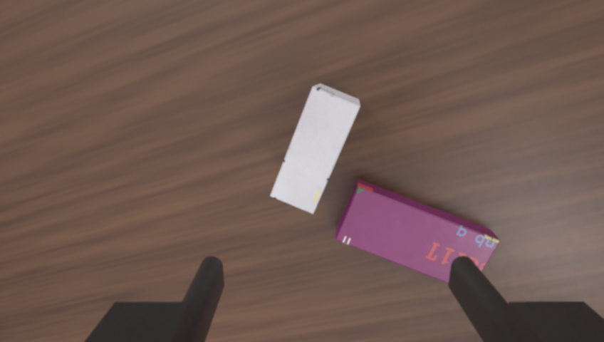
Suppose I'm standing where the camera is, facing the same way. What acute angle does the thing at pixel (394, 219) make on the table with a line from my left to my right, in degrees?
20 degrees
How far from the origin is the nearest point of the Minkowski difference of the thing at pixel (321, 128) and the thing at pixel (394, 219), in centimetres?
1.8 centimetres
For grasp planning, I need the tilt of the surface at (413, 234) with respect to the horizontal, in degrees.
0 degrees
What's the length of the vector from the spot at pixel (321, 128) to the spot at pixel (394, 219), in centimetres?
7.3 centimetres
